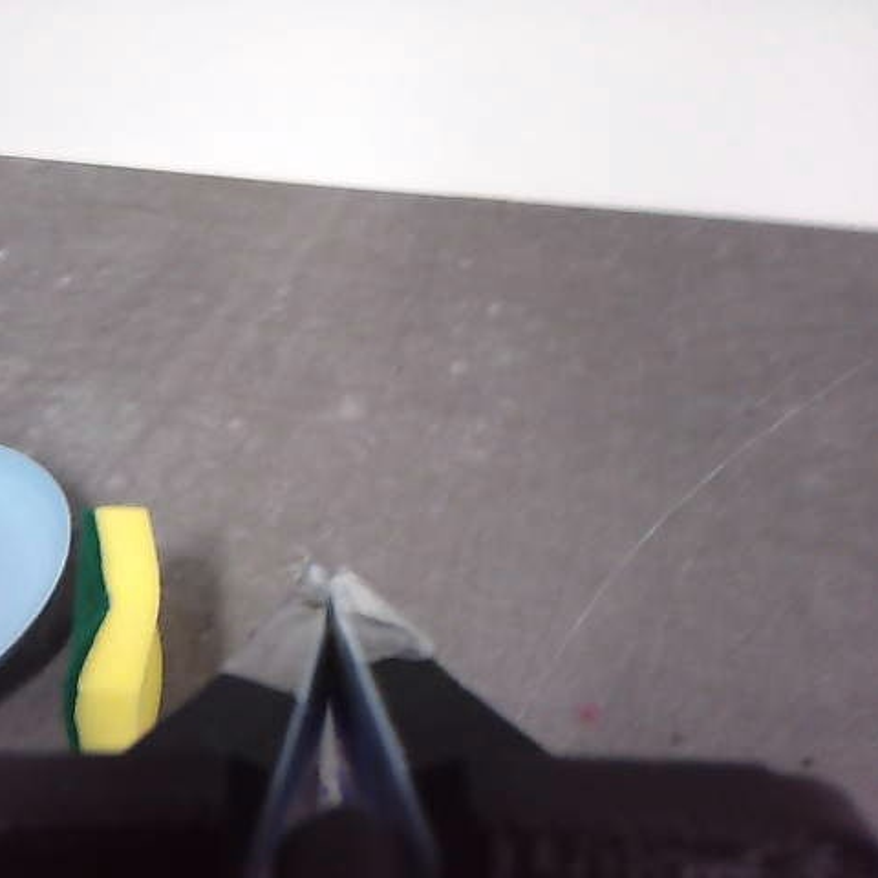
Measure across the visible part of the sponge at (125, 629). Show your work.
True size ≈ 3.6 cm
Edges: (72, 629), (161, 629)
Apparent size = 161 − 72 = 89 px
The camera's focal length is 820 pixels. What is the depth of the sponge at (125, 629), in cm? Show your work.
Distance from the camera = focal length × true size ÷ apparent size = 820 × 3.6 ÷ 89 = 33.2 cm
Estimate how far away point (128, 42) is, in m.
0.774
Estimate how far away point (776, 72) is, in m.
0.654
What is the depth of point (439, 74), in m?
0.721
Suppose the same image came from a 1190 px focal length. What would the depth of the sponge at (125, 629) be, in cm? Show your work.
Distance from the camera = focal length × true size ÷ apparent size = 1190 × 3.6 ÷ 89 = 48.1 cm
